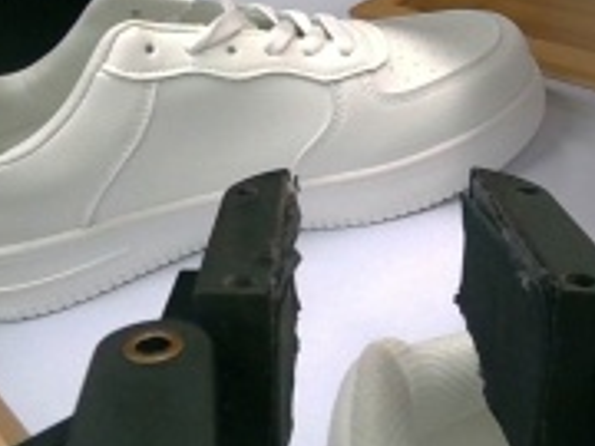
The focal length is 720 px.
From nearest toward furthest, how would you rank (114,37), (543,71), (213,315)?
(213,315) < (114,37) < (543,71)

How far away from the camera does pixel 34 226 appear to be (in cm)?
28.9

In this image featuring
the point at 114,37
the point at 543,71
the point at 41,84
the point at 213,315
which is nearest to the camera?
the point at 213,315

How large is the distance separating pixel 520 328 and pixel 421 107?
0.217 metres

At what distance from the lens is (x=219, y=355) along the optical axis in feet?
0.256

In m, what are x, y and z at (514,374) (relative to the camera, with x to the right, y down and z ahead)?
(0.026, 0.018, 0.087)

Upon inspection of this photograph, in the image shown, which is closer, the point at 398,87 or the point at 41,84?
the point at 398,87

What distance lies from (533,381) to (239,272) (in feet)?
0.114

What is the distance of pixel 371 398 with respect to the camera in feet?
0.403

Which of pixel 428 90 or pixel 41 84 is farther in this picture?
pixel 41 84

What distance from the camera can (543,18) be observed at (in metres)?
0.422

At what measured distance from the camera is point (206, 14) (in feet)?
1.036

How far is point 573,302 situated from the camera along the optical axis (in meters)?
0.074

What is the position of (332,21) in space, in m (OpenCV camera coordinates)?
(0.015, -0.087, 0.304)

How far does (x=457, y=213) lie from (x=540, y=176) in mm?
44

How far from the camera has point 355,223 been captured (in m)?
0.312

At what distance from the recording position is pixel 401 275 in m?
0.286

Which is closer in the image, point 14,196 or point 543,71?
point 14,196

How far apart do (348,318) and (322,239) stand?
0.048m

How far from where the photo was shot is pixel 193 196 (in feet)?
0.970

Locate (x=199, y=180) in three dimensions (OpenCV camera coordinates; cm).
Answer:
(-3.9, -1.8, 29.2)

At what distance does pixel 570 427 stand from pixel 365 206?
23.0cm
